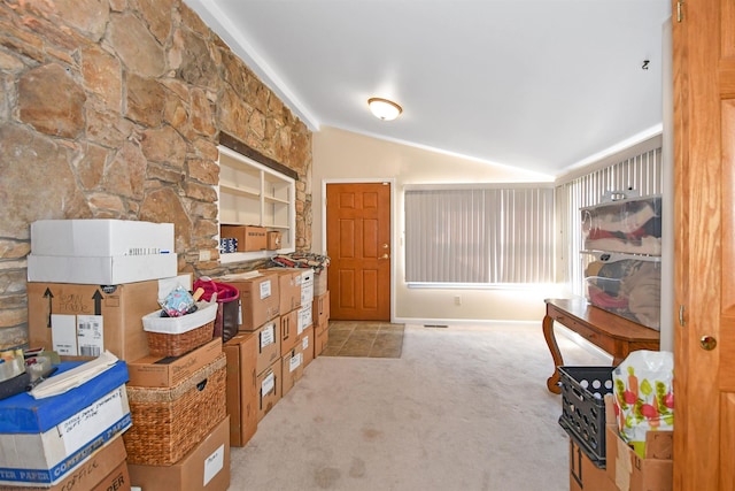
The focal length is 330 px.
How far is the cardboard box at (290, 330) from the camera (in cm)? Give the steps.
Opposite edges: (297, 309), (282, 356)
True size ≈ 42.1 cm
Apparent size = √((297 − 282)² + (356 − 309)²) = 49 px
Distance = focal length × true size / apparent size = 330 × 42.1 / 49 = 283.5 cm
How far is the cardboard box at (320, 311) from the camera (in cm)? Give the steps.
Opposite edges: (325, 291), (325, 327)
True size ≈ 39.5 cm
Apparent size = 327 − 291 = 36 px
Distance = focal length × true size / apparent size = 330 × 39.5 / 36 = 362.1 cm
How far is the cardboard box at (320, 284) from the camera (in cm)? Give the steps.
Opposite edges: (320, 270), (320, 295)
True size ≈ 27.3 cm
Apparent size = 295 − 270 = 25 px
Distance = focal length × true size / apparent size = 330 × 27.3 / 25 = 360.4 cm
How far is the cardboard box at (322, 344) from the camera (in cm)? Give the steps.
Opposite edges: (318, 327), (317, 357)
True size ≈ 32.1 cm
Apparent size = √((318 − 317)² + (357 − 327)²) = 30 px
Distance = focal length × true size / apparent size = 330 × 32.1 / 30 = 353.1 cm
